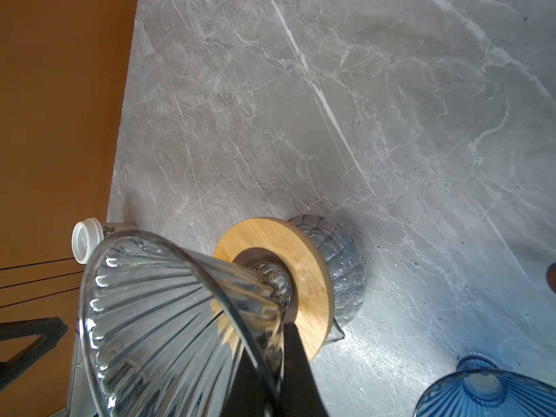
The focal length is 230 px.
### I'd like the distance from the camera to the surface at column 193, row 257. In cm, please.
Roughly 8.8cm.

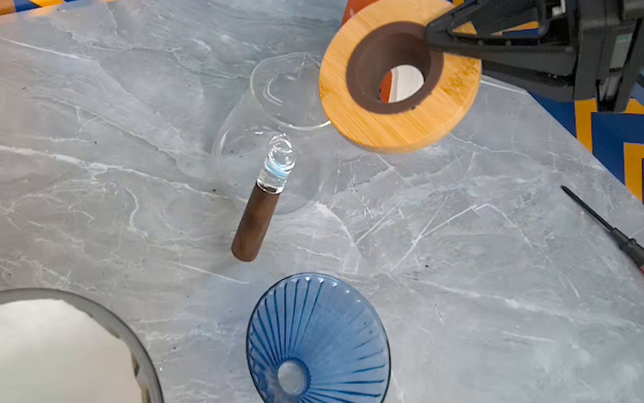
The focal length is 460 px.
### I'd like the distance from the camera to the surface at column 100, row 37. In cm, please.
Roughly 47.2cm.

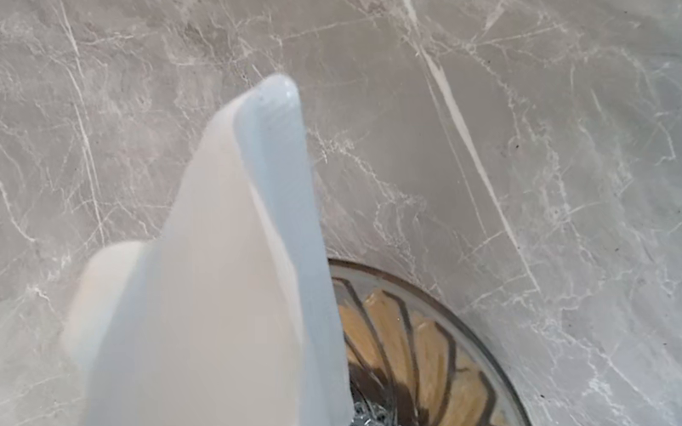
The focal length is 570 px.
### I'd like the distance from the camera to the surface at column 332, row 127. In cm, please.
Roughly 32.3cm.

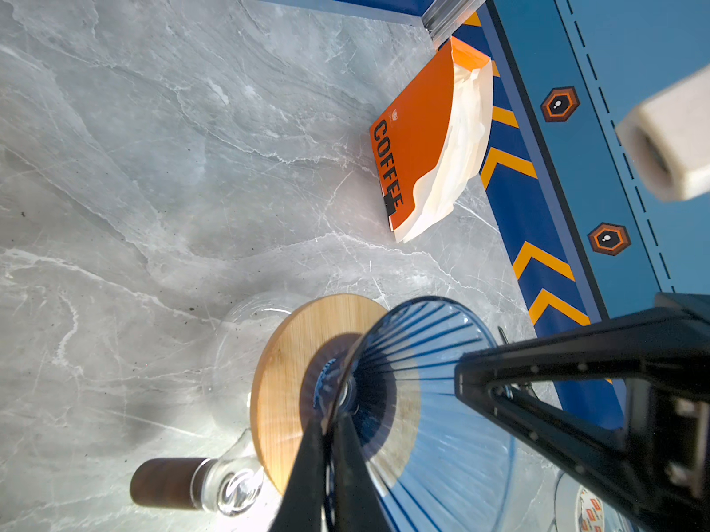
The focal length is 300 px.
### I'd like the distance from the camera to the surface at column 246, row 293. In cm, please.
Roughly 25.1cm.

